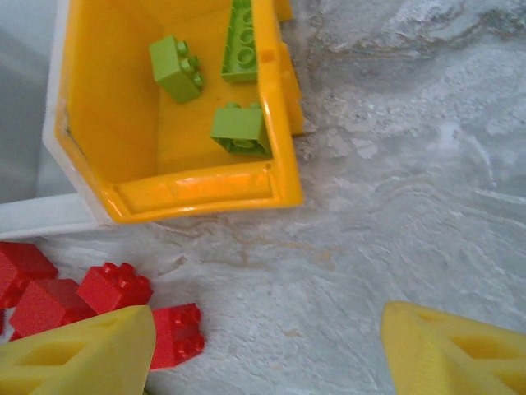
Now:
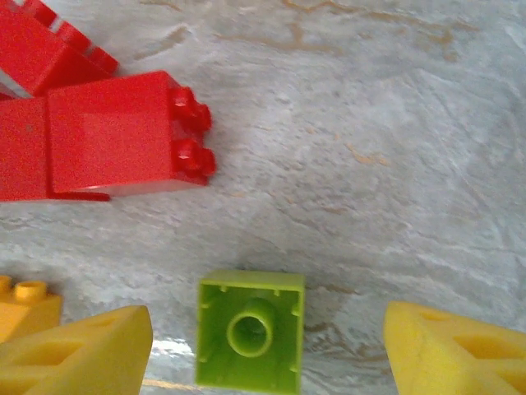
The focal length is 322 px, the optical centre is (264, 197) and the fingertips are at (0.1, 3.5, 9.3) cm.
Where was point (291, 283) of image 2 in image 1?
out of view
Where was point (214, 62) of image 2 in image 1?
[201, 276]
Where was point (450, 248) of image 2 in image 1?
[345, 390]
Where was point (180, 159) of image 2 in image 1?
[179, 353]
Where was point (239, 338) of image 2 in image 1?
out of view
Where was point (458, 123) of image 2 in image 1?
[339, 308]
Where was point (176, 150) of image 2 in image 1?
[176, 348]
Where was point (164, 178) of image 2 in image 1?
[171, 367]
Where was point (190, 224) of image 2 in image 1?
[193, 378]
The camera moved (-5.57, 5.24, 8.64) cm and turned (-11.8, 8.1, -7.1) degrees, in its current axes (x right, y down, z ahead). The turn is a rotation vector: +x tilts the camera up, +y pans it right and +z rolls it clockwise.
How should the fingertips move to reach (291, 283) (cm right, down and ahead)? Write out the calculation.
Same point in image 1: out of view, so can't triangulate
Depth ≈ 10.0 cm
Right of the camera = (x - centre x) × depth / focal length = (291 - 264) × 10.0 / 322 = 0.8 cm
Down from the camera = (y - centre y) × depth / focal length = (283 - 197) × 10.0 / 322 = 2.7 cm
Offset = (right, down, depth) - fingertips = (0.8, 2.7, 10.0) - (0.1, 3.5, 9.3) = (0.7, -0.8, 0.7) cm
Is that point where the fingertips would close? maybe
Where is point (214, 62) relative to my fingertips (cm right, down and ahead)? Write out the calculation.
Same point in image 1: (201, 276)
Lens distortion: small
With the camera's turn undone = (201, 276) rotated by (11.8, -8.1, 7.1) degrees = (149, 199)
Parallax in y = 199 - 62 = 137 px
Pixels from centre = 199 - 197 = 2 px
Depth = (focal length × move down - pixels from centre × move ahead) / parallax = (322 × 5.24 - 2 × 8.64) / 137 = (1687.28 - 17.28) / 137 = 1670 / 137 = 12.2 cm
Right of the camera = (x - centre x) × depth / focal length = (214 - 264) × 12.2 / 322 = -1.9 cm
Down from the camera = (y - centre y) × depth / focal length = (62 - 197) × 12.2 / 322 = -5.1 cm
Offset = (right, down, depth) - fingertips = (-1.9, -5.1, 12.2) - (0.1, 3.5, 9.3) = (-2.0, -8.6, 2.9) cm
Is that point where the fingertips would close? no
